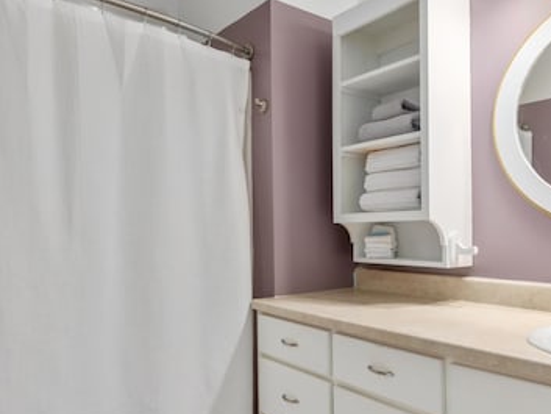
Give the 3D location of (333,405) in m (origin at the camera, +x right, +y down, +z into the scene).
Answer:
(0.19, 0.65, 1.39)

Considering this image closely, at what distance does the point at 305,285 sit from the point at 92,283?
34.3 inches

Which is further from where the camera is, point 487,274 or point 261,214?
point 261,214

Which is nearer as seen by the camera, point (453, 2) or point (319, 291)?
point (453, 2)

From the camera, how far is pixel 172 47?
169 centimetres

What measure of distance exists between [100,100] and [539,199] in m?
1.51

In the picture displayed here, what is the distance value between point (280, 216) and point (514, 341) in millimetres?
1028

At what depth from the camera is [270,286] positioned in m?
1.84

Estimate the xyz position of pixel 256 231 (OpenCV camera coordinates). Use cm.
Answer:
(-8, 11, 192)

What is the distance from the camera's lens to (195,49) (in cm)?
175

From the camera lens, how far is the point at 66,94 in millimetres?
1462

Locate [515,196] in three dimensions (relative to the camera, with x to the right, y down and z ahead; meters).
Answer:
(0.85, -0.04, 1.53)

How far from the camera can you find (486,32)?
1.64 meters

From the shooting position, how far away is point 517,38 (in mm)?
1552

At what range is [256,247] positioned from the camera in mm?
1911

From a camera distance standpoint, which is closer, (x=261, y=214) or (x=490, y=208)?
(x=490, y=208)

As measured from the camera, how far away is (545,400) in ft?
2.89

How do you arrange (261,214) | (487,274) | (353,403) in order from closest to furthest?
(353,403), (487,274), (261,214)

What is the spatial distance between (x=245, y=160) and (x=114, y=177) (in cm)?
58

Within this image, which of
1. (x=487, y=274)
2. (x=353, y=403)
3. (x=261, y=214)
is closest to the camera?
(x=353, y=403)

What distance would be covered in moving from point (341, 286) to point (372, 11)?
1.18 meters

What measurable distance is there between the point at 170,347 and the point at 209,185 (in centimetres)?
64

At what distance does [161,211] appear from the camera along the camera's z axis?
1.62 meters
